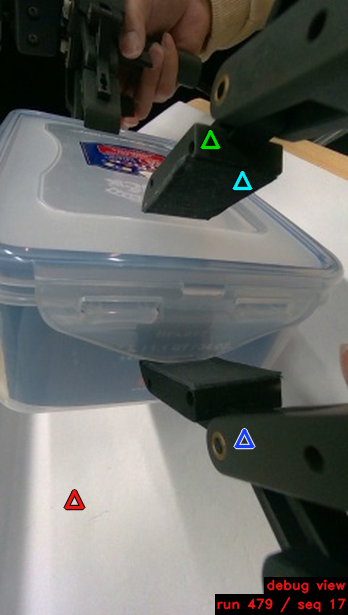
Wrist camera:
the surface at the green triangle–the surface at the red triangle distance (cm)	18
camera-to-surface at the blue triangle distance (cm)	7
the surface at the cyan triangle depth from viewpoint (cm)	9
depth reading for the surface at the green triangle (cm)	8
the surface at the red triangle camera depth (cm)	16
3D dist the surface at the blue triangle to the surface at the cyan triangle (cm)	7
